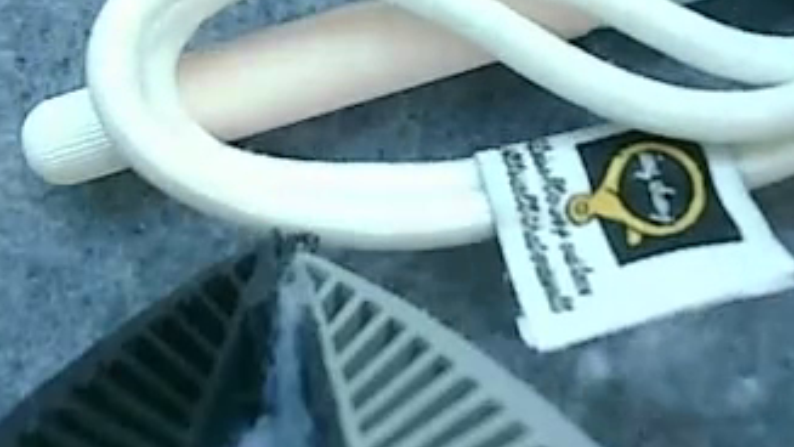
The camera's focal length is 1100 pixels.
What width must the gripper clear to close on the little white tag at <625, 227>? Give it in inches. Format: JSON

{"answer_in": 1.1}

